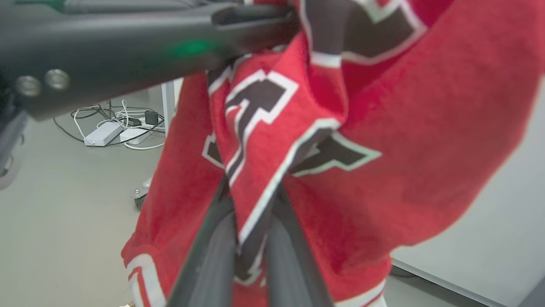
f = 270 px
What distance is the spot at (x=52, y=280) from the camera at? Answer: Approx. 55.7 cm
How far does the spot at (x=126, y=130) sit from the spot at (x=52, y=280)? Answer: Approx. 74.5 cm
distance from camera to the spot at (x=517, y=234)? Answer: Approx. 49.7 cm
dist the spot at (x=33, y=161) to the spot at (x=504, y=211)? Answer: Approx. 141.8 cm
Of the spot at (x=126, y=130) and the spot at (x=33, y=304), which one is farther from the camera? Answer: The spot at (x=126, y=130)
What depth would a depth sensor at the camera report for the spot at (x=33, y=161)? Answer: Approx. 93.3 cm
